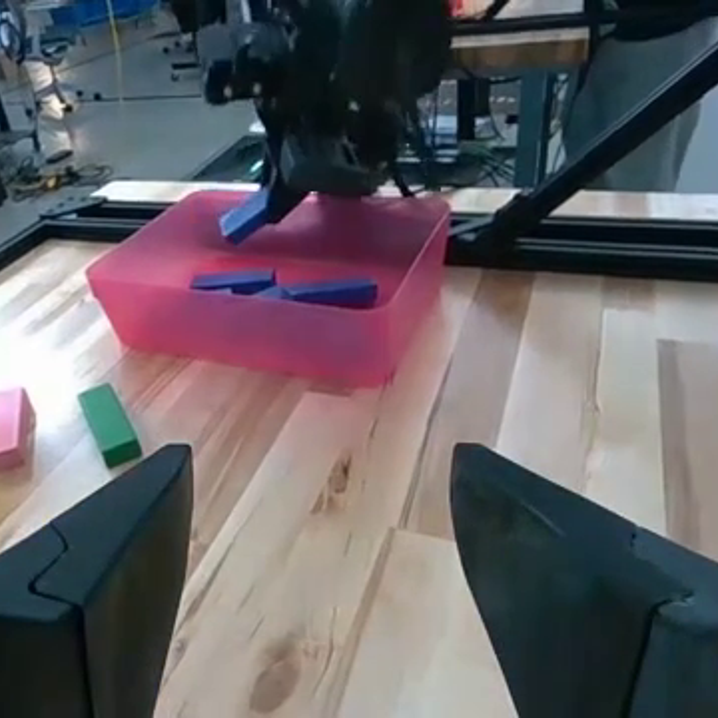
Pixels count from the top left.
From the camera's view, the hand is located, with respect to the green block @ 98,399, on the right.
The correct sideways move for the gripper to line up with the pink block @ 10,419 is to the left.
